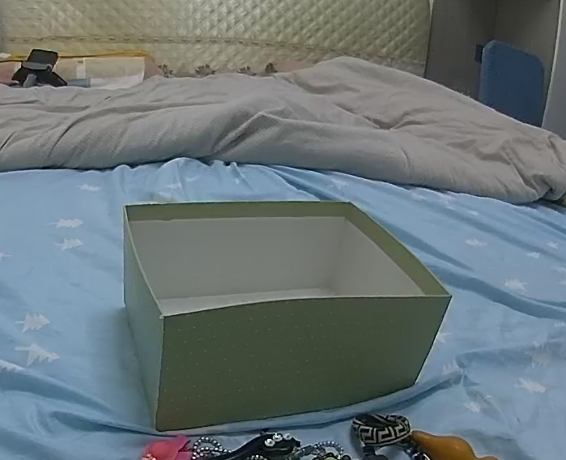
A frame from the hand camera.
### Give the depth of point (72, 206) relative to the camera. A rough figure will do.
0.7 meters or so.

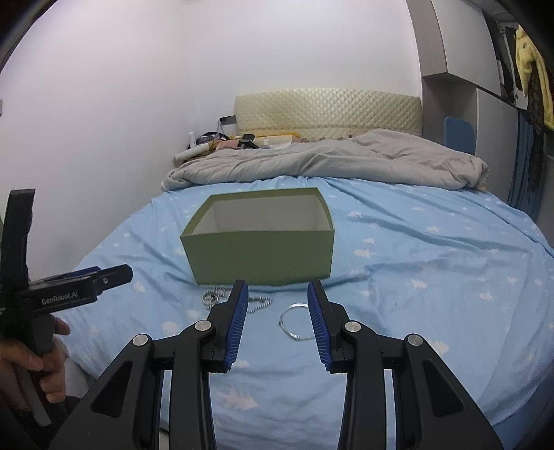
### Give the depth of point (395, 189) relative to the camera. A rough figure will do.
0.7 meters or so.

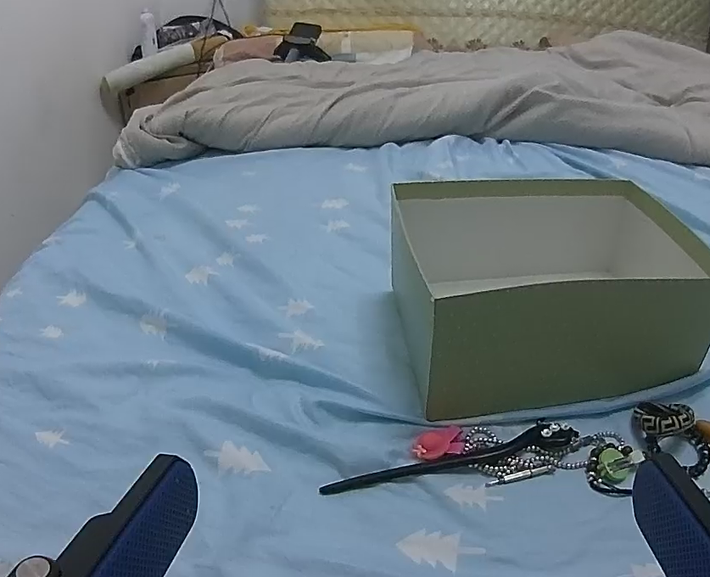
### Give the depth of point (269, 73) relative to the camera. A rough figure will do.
1.1 meters or so.

